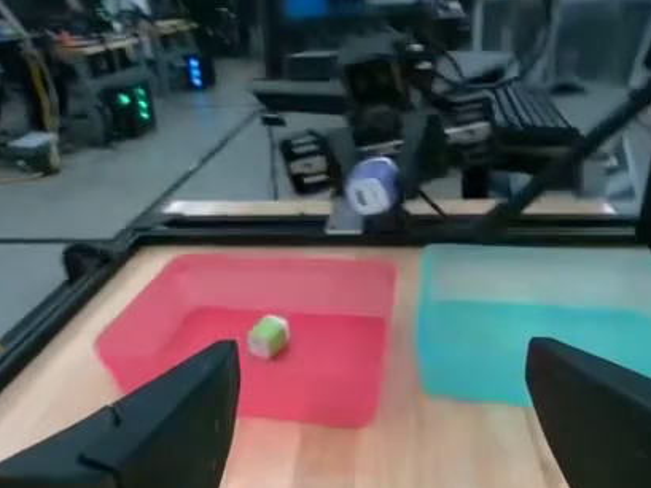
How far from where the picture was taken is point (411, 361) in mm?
500

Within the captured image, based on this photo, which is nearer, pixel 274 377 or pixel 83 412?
pixel 274 377

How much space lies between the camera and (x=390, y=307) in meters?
0.550

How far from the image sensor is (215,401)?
0.292ft

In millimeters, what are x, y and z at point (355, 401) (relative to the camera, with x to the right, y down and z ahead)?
(25, 127, 410)

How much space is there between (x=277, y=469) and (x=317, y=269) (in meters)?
0.230

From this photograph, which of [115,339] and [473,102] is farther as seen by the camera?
[115,339]

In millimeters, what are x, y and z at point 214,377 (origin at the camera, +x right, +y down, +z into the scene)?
(-19, 23, 88)

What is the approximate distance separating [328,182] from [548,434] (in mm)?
375

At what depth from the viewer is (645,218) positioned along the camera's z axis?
2.181 feet

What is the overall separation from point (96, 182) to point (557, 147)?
3.541m

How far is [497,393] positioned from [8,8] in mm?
4653

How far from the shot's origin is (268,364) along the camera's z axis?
507 millimetres

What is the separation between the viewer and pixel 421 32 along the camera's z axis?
1.499ft

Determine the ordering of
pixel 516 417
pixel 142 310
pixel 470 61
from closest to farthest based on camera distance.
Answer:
pixel 516 417 → pixel 142 310 → pixel 470 61

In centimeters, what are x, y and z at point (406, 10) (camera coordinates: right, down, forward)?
(7.0, -20.1, 45.1)

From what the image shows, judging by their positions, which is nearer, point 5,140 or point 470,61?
point 470,61

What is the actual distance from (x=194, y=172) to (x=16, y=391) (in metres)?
3.347

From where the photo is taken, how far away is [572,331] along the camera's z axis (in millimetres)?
526

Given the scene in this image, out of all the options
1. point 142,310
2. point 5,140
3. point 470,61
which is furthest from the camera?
point 5,140

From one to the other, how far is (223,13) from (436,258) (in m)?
5.665

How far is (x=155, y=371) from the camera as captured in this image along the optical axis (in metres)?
0.439

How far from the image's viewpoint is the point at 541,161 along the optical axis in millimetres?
890
